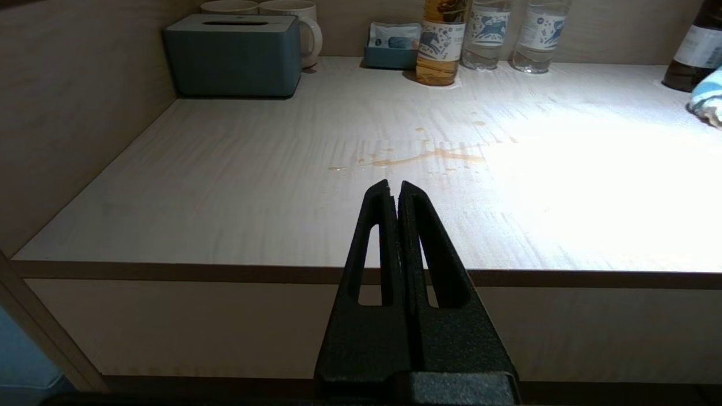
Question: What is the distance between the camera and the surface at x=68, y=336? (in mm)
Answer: Around 323 mm

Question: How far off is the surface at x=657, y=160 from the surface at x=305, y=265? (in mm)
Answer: Around 385 mm

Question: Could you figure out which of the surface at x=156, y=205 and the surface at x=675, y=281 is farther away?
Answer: The surface at x=156, y=205

